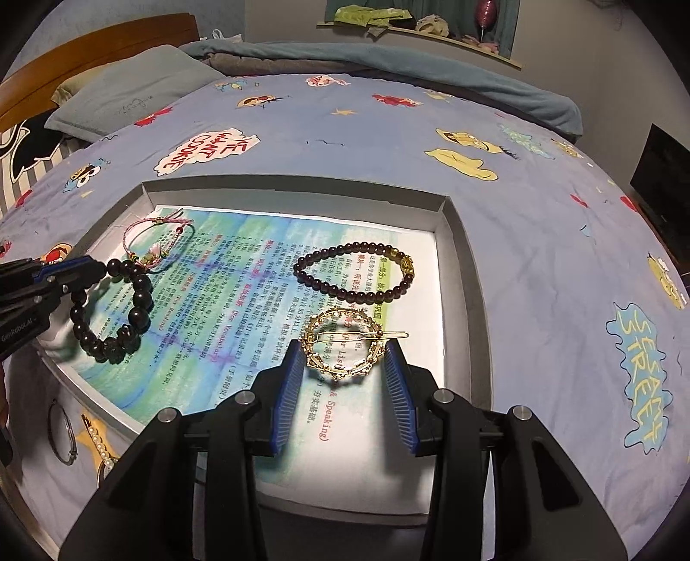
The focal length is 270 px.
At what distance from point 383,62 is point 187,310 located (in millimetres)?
1084

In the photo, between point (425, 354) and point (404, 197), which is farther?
point (404, 197)

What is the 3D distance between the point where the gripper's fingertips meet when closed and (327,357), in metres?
0.009

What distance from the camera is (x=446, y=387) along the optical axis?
0.381 ft

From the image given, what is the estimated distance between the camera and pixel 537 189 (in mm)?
283

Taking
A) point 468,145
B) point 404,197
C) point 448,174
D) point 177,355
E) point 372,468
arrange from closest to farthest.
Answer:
point 372,468
point 177,355
point 404,197
point 448,174
point 468,145

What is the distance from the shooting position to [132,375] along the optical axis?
114mm

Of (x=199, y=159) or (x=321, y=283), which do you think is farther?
(x=199, y=159)

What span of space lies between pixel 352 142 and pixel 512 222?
0.227 metres

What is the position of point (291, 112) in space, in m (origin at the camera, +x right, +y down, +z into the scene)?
(-0.097, -0.328, 0.429)

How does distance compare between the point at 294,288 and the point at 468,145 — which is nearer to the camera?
the point at 294,288

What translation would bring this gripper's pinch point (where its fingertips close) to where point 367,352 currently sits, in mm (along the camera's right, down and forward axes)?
(12, -1, 3)

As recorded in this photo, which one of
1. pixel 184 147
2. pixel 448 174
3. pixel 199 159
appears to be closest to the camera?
pixel 448 174

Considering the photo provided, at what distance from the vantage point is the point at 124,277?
16.1 centimetres

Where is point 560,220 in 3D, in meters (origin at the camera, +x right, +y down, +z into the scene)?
(0.267, -0.077, 0.235)

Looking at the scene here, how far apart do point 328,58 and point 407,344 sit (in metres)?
1.103

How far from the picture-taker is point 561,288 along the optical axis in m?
0.163

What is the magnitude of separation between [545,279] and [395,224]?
0.440ft

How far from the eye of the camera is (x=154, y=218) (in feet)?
0.699

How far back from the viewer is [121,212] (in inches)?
7.37

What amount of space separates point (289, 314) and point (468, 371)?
9.9 cm

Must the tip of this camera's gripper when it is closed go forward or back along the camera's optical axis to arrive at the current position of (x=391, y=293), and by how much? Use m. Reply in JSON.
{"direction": "forward", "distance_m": 0.025}

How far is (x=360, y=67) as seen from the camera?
0.775m

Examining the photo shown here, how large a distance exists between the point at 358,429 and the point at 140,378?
4.91 inches

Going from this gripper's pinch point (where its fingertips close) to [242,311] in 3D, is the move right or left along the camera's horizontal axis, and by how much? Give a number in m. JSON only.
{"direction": "left", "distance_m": 0.059}

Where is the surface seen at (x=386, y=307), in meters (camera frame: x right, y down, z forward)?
(0.026, 0.014, 0.151)

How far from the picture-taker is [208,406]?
0.110 metres
